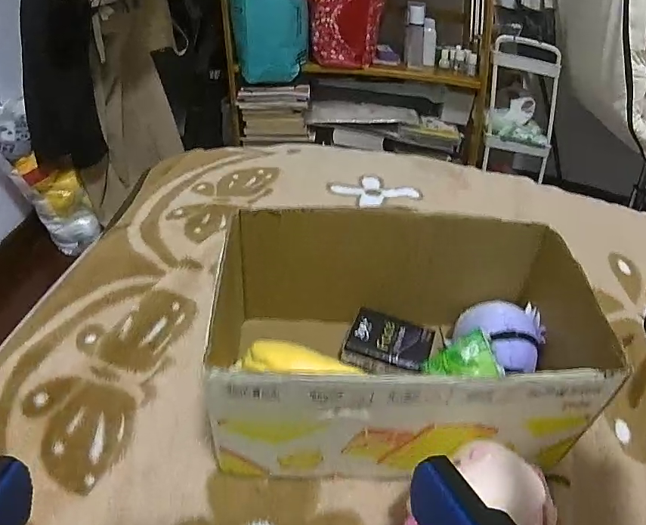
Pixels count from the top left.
(1) Depth ordering question: the surface at x=465, y=403 in front of the surface at x=563, y=157 relative to the camera? Reply YES or NO.
Solution: YES
(2) is the surface at x=312, y=3 nearer to camera compared to the surface at x=202, y=183
Reply YES or NO.
Solution: NO
(3) the depth at the surface at x=63, y=338?
Solution: about 363 millimetres
(4) Give me the range from the camera to the surface at x=214, y=1.
Solution: about 1113 millimetres
(5) How far is the surface at x=439, y=116 from me, looking through this camera?
Solution: about 1294 millimetres
